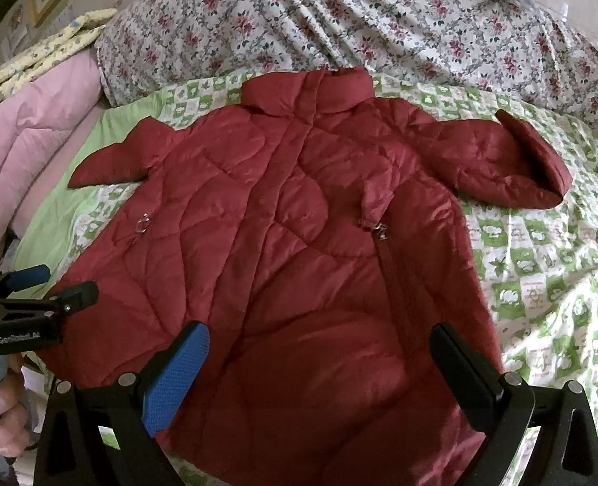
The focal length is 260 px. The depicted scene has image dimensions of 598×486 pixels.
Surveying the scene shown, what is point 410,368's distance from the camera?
0.493ft

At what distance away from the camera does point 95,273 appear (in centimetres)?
23.6

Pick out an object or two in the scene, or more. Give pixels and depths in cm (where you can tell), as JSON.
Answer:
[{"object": "dark red quilted jacket", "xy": [295, 261], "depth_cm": 22.4}, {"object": "yellow patterned cloth", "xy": [42, 51]}, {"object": "floral duvet", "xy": [398, 25], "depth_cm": 37.0}, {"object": "green-and-white checked sheet", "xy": [540, 278], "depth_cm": 18.3}]

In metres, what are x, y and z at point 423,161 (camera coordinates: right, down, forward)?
(0.158, -0.105, 0.297)

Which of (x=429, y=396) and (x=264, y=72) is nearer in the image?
(x=429, y=396)

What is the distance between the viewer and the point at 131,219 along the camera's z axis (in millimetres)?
286

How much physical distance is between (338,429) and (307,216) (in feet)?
0.643

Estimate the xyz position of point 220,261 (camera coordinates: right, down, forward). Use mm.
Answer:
(-72, 17, 233)

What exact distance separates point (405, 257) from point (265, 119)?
34.3 cm

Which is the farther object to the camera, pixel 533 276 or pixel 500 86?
pixel 500 86

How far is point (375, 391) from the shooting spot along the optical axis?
0.140 metres

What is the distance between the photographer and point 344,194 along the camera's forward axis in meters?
0.279

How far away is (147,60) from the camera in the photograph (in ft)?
1.534

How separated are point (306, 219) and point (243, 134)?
216mm

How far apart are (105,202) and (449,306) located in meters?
0.506

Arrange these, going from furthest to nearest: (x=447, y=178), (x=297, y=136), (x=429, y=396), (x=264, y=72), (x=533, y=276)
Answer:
(x=264, y=72) → (x=297, y=136) → (x=447, y=178) → (x=533, y=276) → (x=429, y=396)

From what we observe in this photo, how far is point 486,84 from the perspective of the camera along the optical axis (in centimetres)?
40.6

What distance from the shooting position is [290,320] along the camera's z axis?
0.629 ft
